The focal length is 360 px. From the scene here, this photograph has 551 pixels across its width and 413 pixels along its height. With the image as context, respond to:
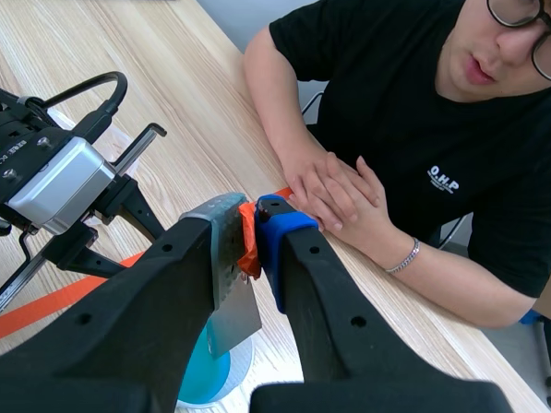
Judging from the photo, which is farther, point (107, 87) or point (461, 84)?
point (107, 87)

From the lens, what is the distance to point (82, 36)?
0.581 metres

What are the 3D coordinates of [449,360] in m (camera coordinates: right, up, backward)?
(0.249, -0.221, -0.507)

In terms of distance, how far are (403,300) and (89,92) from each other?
554mm

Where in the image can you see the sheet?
[231, 299]

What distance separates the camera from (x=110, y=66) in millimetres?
569

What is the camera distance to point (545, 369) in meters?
1.617

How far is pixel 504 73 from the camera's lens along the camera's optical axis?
39.4 cm

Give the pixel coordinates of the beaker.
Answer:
[203,372]

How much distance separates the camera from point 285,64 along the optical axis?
2.080 ft

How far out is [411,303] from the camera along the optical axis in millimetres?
537

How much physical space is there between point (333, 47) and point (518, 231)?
41.3cm

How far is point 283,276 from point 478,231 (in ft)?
1.901

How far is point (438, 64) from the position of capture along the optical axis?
0.513m

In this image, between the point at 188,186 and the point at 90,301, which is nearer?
the point at 90,301

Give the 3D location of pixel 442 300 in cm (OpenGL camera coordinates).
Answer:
(25.2, -14.2, -53.7)

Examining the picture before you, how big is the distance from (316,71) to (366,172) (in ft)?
0.765

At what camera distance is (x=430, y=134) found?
553 millimetres

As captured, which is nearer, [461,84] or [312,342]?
[312,342]
